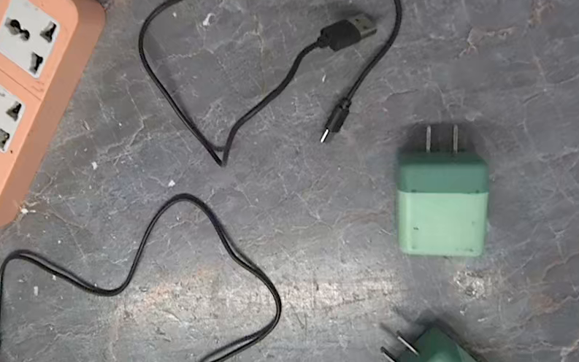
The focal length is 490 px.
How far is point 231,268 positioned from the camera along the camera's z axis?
1.002 ft

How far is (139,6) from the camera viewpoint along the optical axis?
27.6 cm

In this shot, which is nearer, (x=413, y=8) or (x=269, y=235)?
(x=413, y=8)

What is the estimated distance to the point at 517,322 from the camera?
0.957 ft

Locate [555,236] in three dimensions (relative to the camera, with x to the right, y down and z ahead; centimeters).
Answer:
(13.6, 2.6, 27.9)

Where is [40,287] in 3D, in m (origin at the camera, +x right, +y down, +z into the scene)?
(-0.176, 0.069, 0.328)

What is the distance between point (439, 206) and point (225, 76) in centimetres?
13.2

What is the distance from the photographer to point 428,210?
0.26 metres

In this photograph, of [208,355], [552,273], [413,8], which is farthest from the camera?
[208,355]

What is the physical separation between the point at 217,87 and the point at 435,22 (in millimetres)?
121

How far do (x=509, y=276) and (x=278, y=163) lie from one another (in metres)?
0.14

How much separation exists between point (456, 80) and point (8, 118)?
25.2 centimetres

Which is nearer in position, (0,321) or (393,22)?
(393,22)

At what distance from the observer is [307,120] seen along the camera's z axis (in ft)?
0.92

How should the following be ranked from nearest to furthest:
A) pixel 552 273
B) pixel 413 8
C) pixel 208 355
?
pixel 413 8, pixel 552 273, pixel 208 355

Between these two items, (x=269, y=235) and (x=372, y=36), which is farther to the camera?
(x=269, y=235)

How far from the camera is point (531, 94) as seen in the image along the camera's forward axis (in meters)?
0.26

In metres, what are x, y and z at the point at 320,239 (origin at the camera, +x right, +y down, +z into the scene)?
(0.016, 0.031, 0.294)

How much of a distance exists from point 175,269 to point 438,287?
0.16 m

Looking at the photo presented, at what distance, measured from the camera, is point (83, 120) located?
0.971ft

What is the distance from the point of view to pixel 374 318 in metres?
0.30

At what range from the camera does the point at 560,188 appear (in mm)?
273

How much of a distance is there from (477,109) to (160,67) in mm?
176
